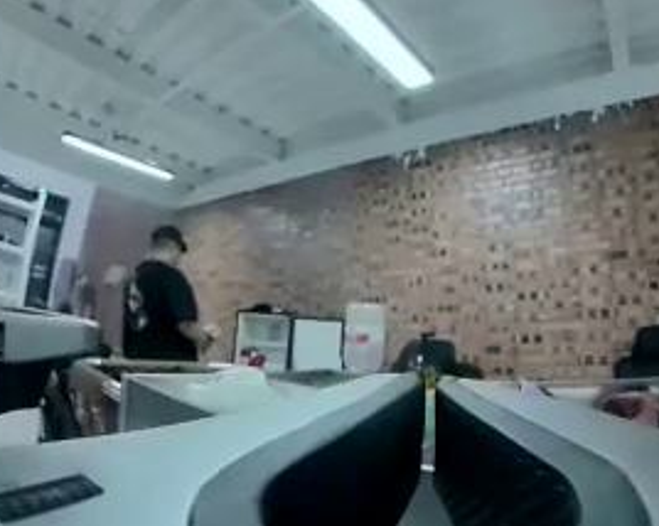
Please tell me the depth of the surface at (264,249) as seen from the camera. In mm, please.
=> approx. 4606 millimeters
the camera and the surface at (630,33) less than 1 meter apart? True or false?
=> false
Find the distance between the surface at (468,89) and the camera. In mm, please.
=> approx. 2883 millimeters
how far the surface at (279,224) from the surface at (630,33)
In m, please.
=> approx. 4.025 meters
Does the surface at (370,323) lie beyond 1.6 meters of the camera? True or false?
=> true
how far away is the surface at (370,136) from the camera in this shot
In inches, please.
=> approx. 146.2 inches
